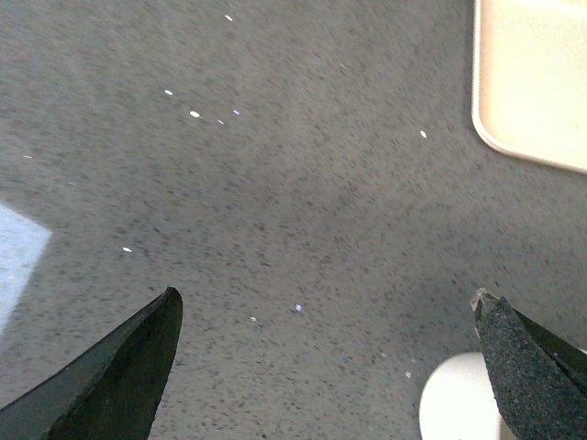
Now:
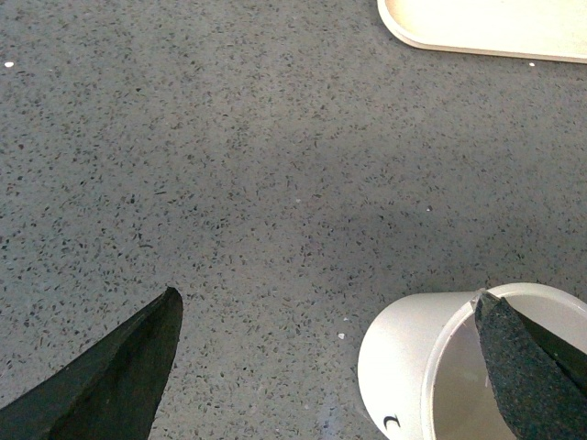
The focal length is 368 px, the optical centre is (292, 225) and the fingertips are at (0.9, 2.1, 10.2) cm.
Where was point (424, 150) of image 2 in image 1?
[496, 235]
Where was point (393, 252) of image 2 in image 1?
[460, 313]
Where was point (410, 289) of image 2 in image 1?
[471, 348]
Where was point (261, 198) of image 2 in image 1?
[359, 246]
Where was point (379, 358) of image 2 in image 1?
[445, 397]
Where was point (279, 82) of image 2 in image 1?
[385, 159]
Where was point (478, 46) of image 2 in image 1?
[552, 159]
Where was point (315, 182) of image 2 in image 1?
[403, 243]
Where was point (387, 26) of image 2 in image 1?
[477, 130]
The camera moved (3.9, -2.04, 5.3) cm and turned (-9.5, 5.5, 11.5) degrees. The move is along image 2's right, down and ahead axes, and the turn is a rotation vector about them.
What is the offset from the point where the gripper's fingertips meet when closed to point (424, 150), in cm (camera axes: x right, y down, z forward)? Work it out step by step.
Match in image 1: (496, 235)
Lens distortion: small, but the shift is too small to rely on once the turn is undone
Depth ≈ 24.4 cm
Right of the camera = (x − centre x) × depth / focal length = (424 − 292) × 24.4 / 368 = 8.8 cm
Down from the camera = (y − centre y) × depth / focal length = (150 − 225) × 24.4 / 368 = -5.0 cm
Offset = (right, down, depth) − fingertips = (8.8, -5.0, 24.4) − (0.9, 2.1, 10.2) = (7.9, -7.1, 14.2) cm
Between the fingers? no
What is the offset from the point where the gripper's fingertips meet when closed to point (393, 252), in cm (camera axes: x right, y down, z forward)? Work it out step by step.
Match in image 1: (460, 313)
Lens distortion: small
With the camera's turn undone = (460, 313) rotated by (9.5, -5.5, -11.5) degrees = (424, 219)
Shift in y = 219 − 252 = -33 px
Pixels from centre = 219 − 225 = -6 px
Depth = (focal length × move down − pixels from centre × move ahead) / shift = (368 × (-2.04) − (-6) × 5.3) / (-33) = (-750.72 − (-31.8)) / (-33) = -718.92 / (-33) = 21.8 cm
Right of the camera = (x − centre x) × depth / focal length = (393 − 292) × 21.8 / 368 = 6.0 cm
Down from the camera = (y − centre y) × depth / focal length = (252 − 225) × 21.8 / 368 = 1.6 cm
Offset = (right, down, depth) − fingertips = (6.0, 1.6, 21.8) − (0.9, 2.1, 10.2) = (5.1, -0.5, 11.6) cm
Between the fingers? no
